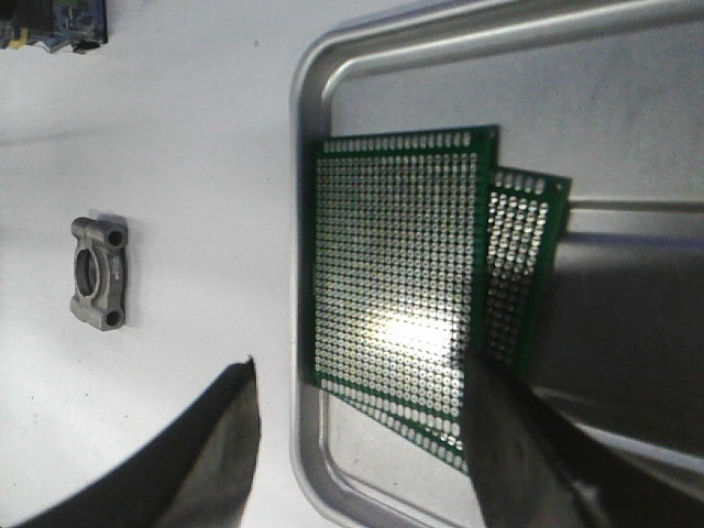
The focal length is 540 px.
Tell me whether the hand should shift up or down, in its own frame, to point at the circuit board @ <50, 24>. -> Up.
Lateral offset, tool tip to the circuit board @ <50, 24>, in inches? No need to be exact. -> 5in left.
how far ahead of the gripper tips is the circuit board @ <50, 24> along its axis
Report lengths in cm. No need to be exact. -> About 17cm.
